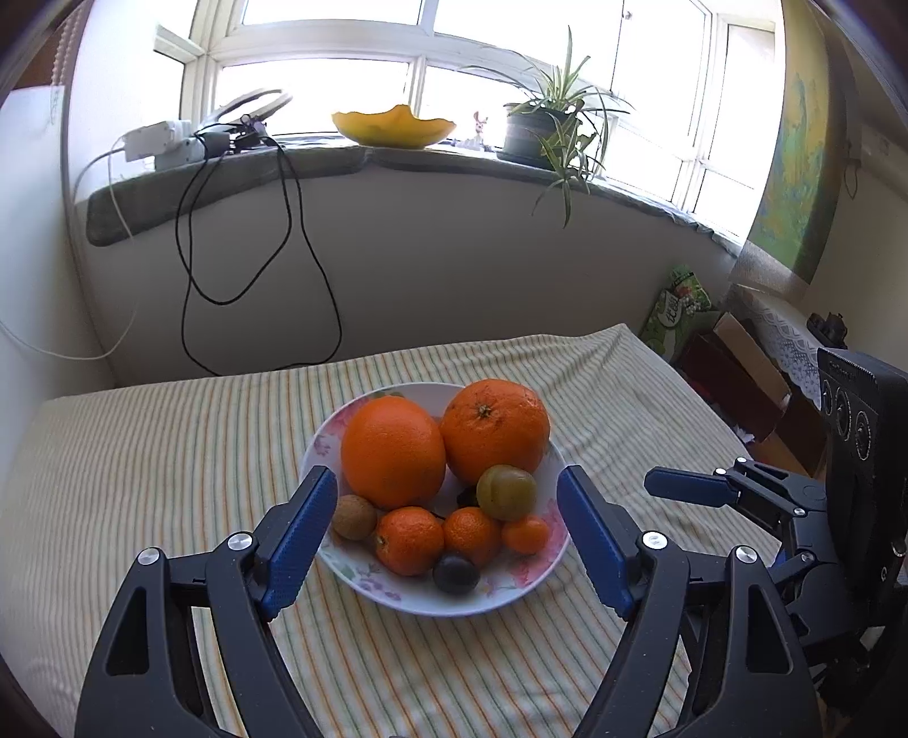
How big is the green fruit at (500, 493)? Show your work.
Actual span ≈ 3.3 cm
Opposite edges: (476, 493), (536, 493)
Span in the image = 536 - 476 = 60 px
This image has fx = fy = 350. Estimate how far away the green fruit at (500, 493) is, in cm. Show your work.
Depth = focal length * actual span / span in the image = 350 * 3.3 / 60 = 19.2 cm
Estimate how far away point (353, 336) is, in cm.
54.2
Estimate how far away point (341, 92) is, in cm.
82.4
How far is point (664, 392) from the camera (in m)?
0.362
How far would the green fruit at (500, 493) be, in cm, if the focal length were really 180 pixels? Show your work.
Depth = focal length * actual span / span in the image = 180 * 3.3 / 60 = 9.9 cm
